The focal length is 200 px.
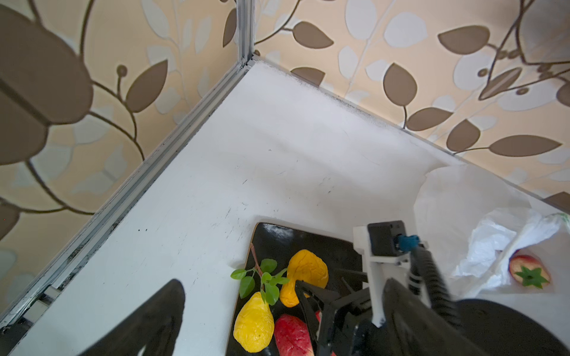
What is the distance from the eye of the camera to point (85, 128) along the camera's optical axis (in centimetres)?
29.2

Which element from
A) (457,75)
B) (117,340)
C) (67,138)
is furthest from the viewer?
(457,75)

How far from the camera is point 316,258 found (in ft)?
1.023

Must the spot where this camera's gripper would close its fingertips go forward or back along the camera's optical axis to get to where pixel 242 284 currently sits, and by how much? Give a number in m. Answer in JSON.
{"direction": "forward", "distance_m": 0.215}

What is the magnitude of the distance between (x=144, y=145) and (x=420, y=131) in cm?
70.9

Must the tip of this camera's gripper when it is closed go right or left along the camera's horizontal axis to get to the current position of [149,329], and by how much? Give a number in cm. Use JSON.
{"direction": "left", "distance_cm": 4.8}

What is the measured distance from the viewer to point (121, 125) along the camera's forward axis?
1.126ft

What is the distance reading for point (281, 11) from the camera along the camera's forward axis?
1.626 ft

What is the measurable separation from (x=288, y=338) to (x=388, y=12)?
0.588m

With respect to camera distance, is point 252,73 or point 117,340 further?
point 252,73

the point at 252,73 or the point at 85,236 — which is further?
the point at 252,73

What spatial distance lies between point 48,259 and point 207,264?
0.849 feet

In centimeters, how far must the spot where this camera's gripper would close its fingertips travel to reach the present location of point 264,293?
21.0

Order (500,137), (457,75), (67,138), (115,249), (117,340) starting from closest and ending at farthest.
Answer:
(117,340) → (67,138) → (115,249) → (457,75) → (500,137)

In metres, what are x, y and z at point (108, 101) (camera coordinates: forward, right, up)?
(0.305, -0.272, 0.111)

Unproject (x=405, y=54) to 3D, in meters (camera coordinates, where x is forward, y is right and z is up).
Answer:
(0.455, 0.279, 0.264)

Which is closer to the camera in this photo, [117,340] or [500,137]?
[117,340]

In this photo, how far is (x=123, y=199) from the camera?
372 millimetres

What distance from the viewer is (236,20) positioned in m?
0.526

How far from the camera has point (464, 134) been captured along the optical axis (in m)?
0.531

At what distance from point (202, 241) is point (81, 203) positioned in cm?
21.3

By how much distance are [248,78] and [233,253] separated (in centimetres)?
42.0

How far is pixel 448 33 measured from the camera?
15.78 inches

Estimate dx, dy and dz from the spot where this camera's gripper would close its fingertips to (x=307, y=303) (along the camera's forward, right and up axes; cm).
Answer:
(13.8, 2.8, -8.7)

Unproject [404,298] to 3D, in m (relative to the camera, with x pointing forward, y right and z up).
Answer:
(0.078, 0.047, -0.044)

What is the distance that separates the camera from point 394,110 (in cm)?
56.2

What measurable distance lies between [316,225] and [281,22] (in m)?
0.486
